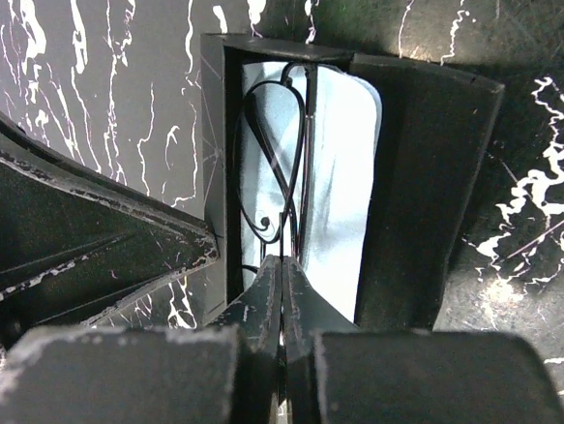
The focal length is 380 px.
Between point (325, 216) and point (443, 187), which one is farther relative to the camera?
point (325, 216)

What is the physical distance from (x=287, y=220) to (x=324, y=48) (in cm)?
6.6

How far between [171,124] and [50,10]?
0.112 m

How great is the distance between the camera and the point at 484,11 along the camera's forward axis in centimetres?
10.3

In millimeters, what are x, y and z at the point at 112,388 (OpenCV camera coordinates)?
(-14, 14, 31)

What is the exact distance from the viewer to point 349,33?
127 millimetres

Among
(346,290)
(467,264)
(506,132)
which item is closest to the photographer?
(506,132)

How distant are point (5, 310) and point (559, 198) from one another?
170 millimetres

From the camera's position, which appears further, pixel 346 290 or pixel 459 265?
pixel 346 290

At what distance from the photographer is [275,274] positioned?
122mm

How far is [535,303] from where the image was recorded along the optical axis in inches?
4.80

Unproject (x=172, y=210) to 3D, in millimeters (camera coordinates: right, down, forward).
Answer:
(-44, -1, 153)

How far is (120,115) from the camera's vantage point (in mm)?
220

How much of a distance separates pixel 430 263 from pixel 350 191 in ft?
0.128

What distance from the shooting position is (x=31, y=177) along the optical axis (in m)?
0.114

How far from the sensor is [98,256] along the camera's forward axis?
0.131 metres

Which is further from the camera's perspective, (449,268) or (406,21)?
(449,268)

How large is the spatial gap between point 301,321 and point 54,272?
0.293ft

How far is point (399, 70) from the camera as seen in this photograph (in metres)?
0.119

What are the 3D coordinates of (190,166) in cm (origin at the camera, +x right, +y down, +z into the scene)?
(-4.8, -2.4, 20.0)

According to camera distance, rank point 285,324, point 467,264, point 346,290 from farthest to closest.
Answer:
point 346,290 > point 467,264 > point 285,324

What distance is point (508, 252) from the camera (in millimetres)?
121
